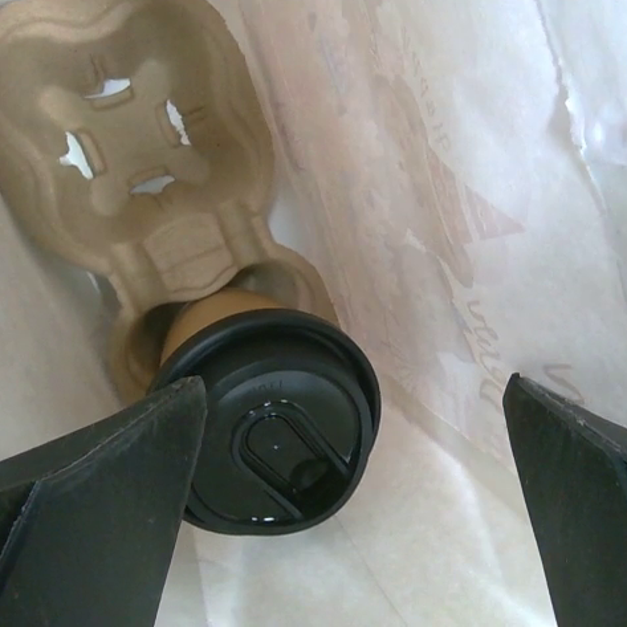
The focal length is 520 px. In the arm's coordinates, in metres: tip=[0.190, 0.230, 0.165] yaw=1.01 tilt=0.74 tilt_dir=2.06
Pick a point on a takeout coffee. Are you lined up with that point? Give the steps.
Takeout coffee: at (269, 435)
Spot straight below the gripper: (317, 350)
Offset right in the image: about -0.018 m
Offset up in the image: about -0.027 m
Image right, in the arm's axes = (cos(yaw), sin(yaw)) = (cos(1.01), sin(1.01)) = (0.532, 0.847)
Image up, in the arm's axes = (-sin(yaw), cos(yaw)) = (-0.847, 0.532)
Move = offset right * image right + offset up * image up = -0.018 * (0.532, 0.847) + (-0.027) * (-0.847, 0.532) = (0.013, -0.030) m
Target = tip + move = (0.190, 0.230) + (0.013, -0.030) = (0.203, 0.200) m
Distance to move = sqrt(0.013^2 + (-0.030)^2) = 0.033 m
Lined up (within 0.02 m)? 0.033 >= 0.02, so no
